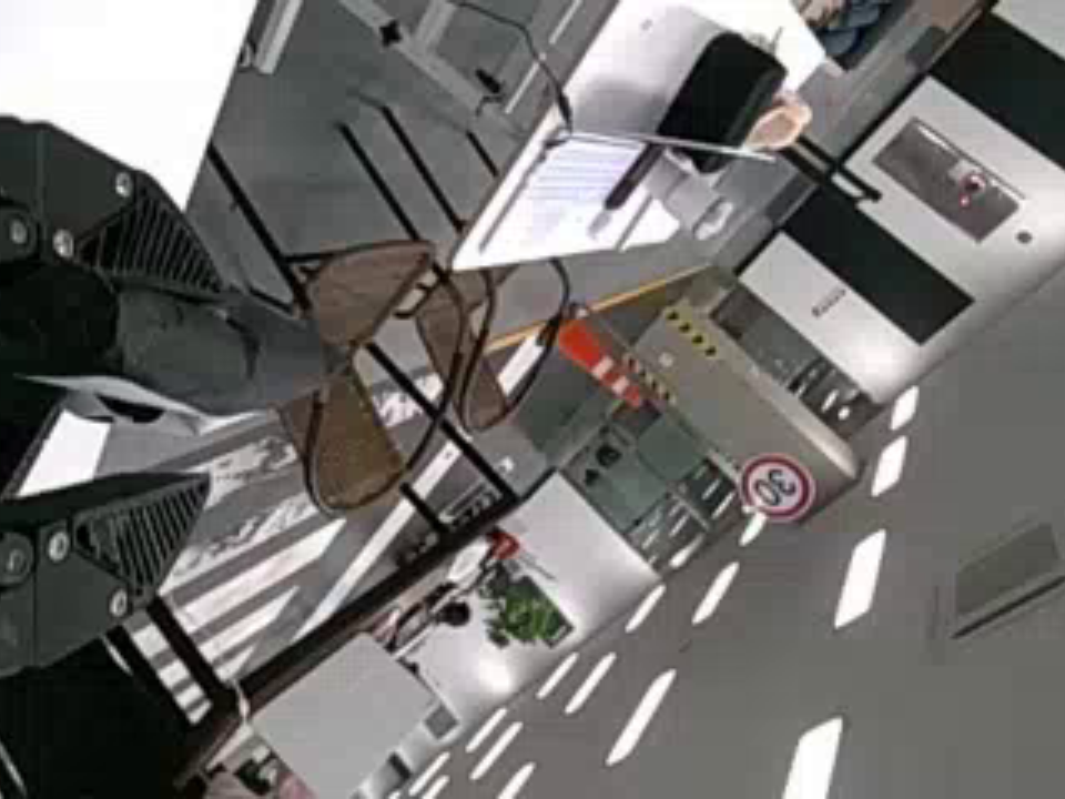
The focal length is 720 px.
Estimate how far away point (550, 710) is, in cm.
749.1
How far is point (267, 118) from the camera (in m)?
1.650
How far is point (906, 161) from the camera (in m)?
8.159
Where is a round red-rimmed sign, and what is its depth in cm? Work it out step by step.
Location: (773, 481)
Edges: (777, 457), (777, 521)
Span in pixels = 521 - 457 = 64 px
True span ≈ 42.9 cm
Depth = focal length × true span / span in pixels = 720 × 42.9 / 64 = 482.6 cm
